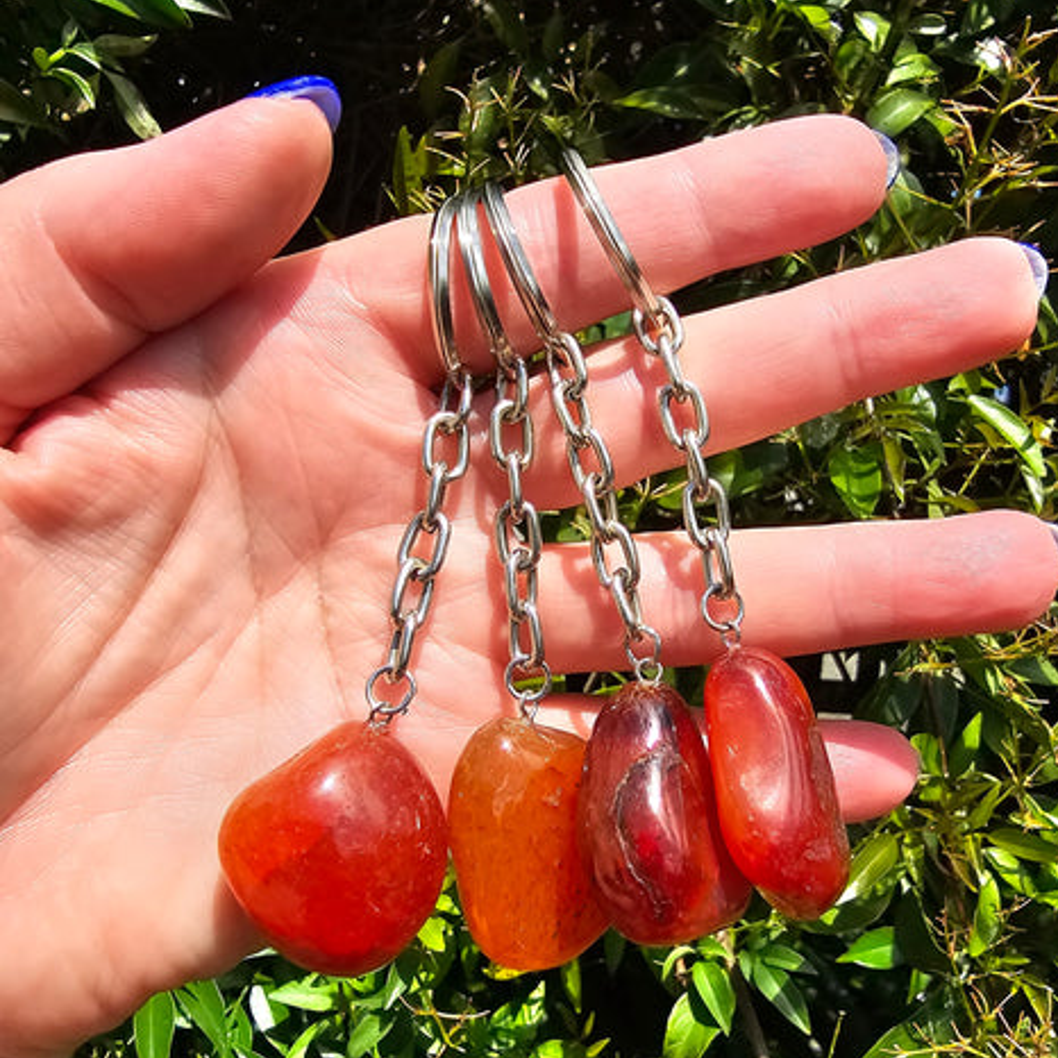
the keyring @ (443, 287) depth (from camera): 11.2in.
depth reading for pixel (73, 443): 10.9in.
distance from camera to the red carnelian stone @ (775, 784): 10.6in.
